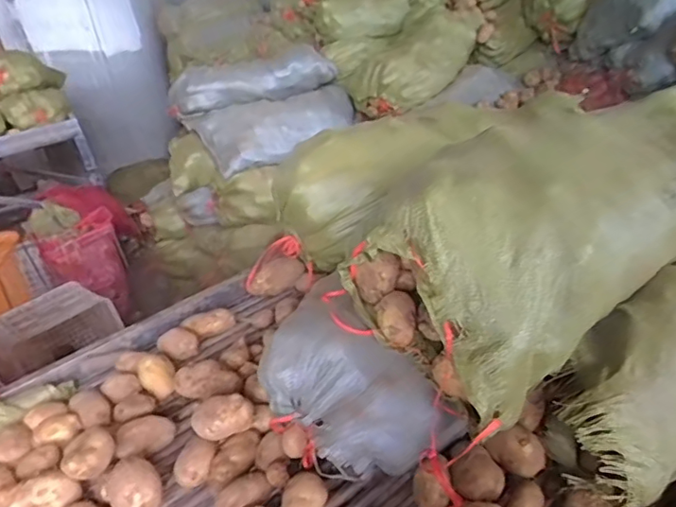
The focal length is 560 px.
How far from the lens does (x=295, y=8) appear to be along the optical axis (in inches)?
91.26

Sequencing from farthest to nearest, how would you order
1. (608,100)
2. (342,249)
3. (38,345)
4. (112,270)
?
(112,270)
(38,345)
(608,100)
(342,249)

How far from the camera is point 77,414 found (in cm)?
95.3

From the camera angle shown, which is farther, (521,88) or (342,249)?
(521,88)

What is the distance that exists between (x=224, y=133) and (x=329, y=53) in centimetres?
51.5

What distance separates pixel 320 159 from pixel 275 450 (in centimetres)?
56.1

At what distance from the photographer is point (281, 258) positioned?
122.7cm

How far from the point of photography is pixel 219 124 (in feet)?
6.919

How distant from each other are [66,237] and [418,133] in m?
1.717

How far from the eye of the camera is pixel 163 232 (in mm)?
2548

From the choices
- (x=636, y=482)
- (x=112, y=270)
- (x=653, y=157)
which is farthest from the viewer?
(x=112, y=270)

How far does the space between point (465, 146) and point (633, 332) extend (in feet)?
1.025

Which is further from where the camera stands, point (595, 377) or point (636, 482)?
point (595, 377)

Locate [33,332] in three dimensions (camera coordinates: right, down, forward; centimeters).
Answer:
(-98.4, 25.6, 185.7)

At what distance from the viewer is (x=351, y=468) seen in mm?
719

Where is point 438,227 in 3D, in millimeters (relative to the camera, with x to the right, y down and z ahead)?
(116, -30, 637)

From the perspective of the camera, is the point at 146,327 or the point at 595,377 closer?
the point at 595,377

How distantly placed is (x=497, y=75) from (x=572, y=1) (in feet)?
1.027

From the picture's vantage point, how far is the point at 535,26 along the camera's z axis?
1764mm

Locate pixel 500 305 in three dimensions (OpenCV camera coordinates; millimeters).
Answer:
(181, 58, 608)

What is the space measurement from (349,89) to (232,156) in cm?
49.4

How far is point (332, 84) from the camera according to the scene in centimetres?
208.6

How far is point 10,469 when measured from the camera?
2.890ft
